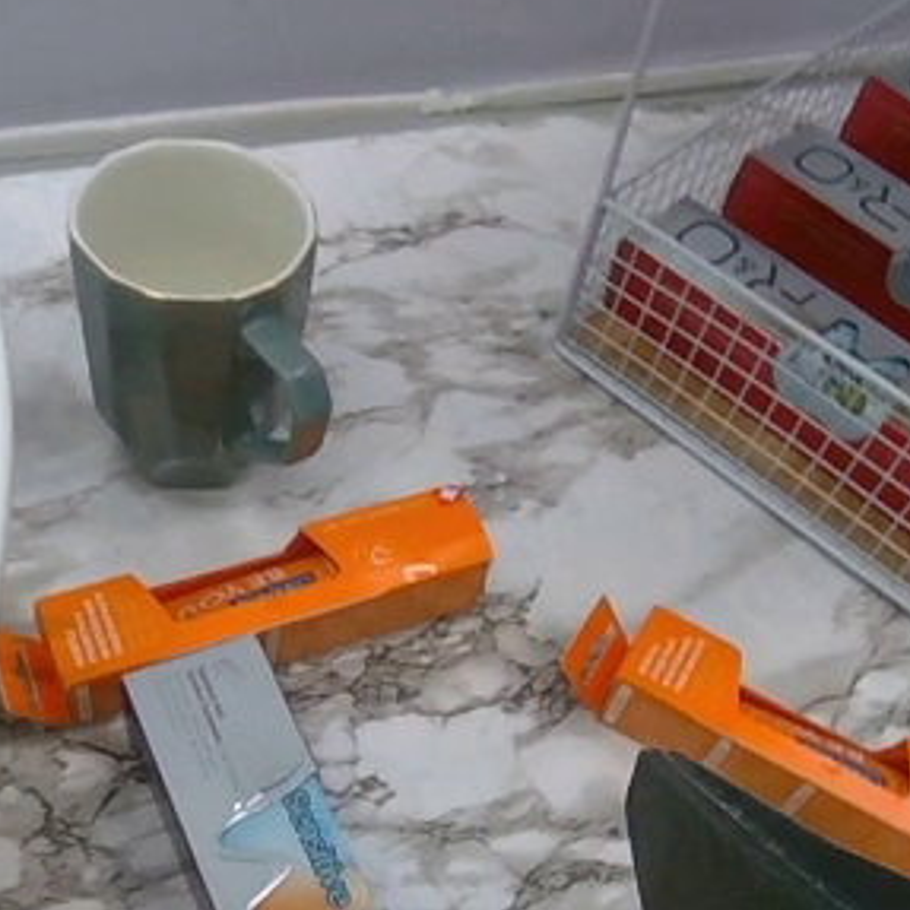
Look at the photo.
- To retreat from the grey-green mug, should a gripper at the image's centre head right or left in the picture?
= right
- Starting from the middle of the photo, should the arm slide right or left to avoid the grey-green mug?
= right
